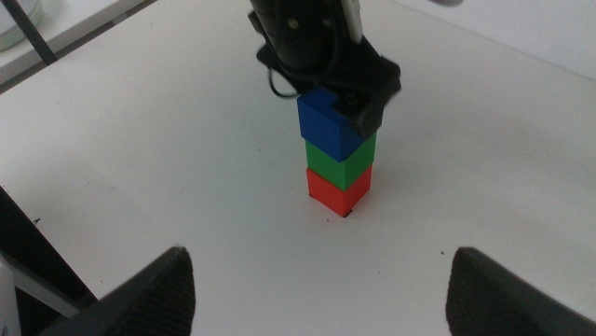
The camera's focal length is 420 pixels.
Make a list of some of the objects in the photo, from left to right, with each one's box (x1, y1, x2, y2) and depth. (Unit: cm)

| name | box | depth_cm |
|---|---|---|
| green cube | [305, 133, 376, 191] | 40.1 |
| red cube | [306, 165, 372, 217] | 44.2 |

